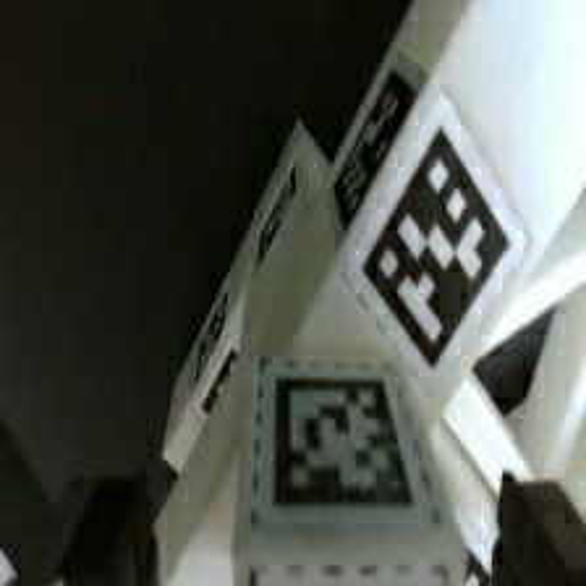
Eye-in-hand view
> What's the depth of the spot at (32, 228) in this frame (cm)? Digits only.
17.5
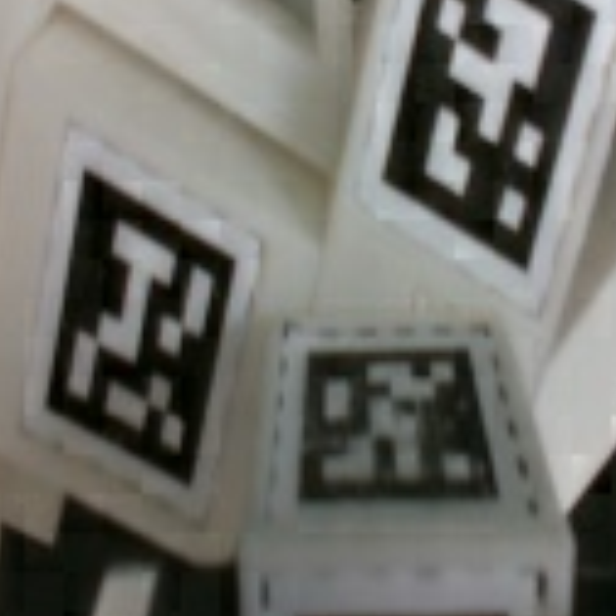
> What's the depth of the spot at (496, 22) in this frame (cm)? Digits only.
8.8
